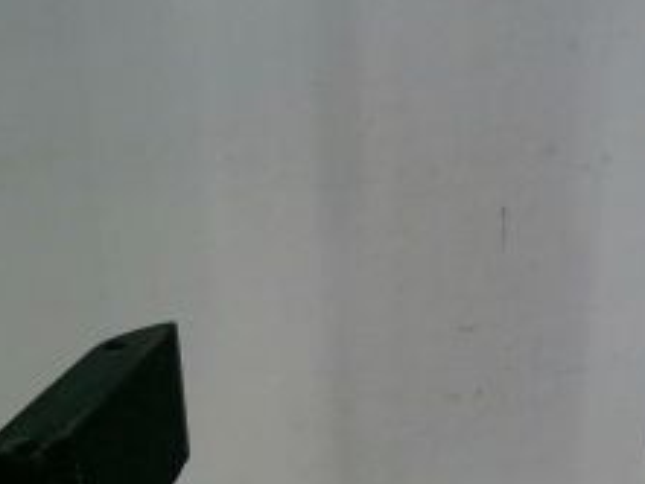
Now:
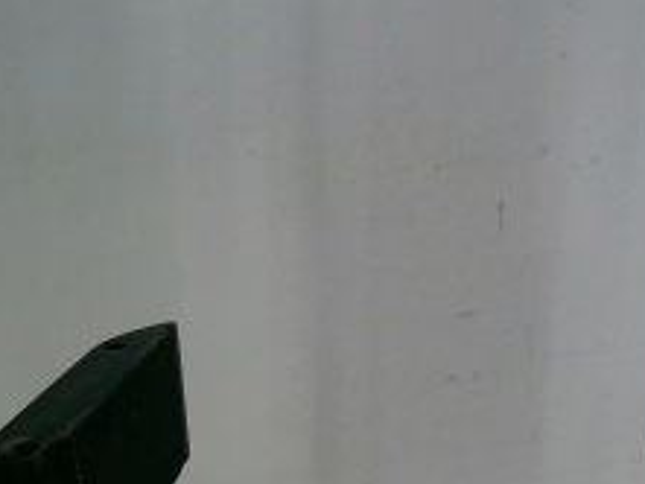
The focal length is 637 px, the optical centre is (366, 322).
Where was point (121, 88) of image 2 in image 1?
[87, 93]
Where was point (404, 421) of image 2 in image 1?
[401, 442]
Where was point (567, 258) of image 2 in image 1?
[577, 266]
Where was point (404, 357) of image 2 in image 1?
[399, 374]
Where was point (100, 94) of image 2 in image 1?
[66, 100]
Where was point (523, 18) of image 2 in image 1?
[526, 5]
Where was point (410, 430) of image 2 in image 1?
[407, 451]
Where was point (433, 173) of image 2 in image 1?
[428, 177]
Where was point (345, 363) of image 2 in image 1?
[336, 381]
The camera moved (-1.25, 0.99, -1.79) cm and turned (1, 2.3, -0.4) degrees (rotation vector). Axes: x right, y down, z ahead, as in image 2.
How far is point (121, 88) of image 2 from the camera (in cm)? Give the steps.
In image 1: (87, 93)
Lens distortion: small
Corrected for the turn = (87, 93) rotated by (-1, -2.3, 0.4) degrees = (59, 99)
Parallax in x = 59 - 121 = -62 px
Pixels from centre = 59 - 366 = -307 px
Depth = (focal length × move right - pixels from centre × move ahead) / parallax = (637 × (-1.25) - (-307) × (-1.79)) / (-62) = (-796.25 - 549.53) / (-62) = -1345.78 / (-62) = 21.7 cm
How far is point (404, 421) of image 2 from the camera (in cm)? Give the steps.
In image 1: (401, 442)
Lens distortion: small
Corrected for the turn = (401, 442) rotated by (-1, -2.3, 0.4) degrees = (375, 454)
Parallax in y = 454 - 421 = 33 px
Pixels from centre = 454 - 322 = 132 px
Depth = (focal length × move down - pixels from centre × move ahead) / parallax = (637 × 0.99 - 132 × (-1.79)) / 33 = (630.63 - (-236.28)) / 33 = 866.91 / 33 = 26.3 cm
